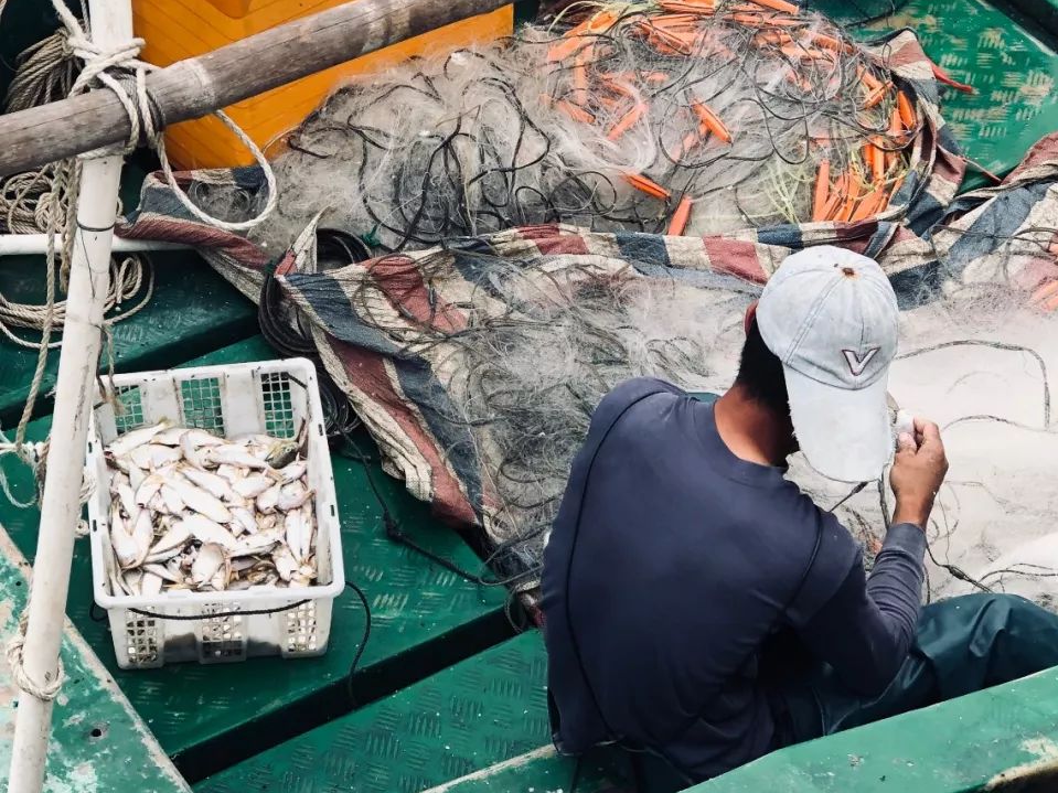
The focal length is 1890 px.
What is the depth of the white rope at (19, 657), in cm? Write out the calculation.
Endpoints: (19, 622), (54, 701)
Physical span ≈ 13.4 cm
Span in pixels = √((54 − 19)² + (701 − 622)²) = 86 px
Depth = focal length × physical span ÷ span in pixels = 1890 × 13.4 ÷ 86 = 294.5 cm
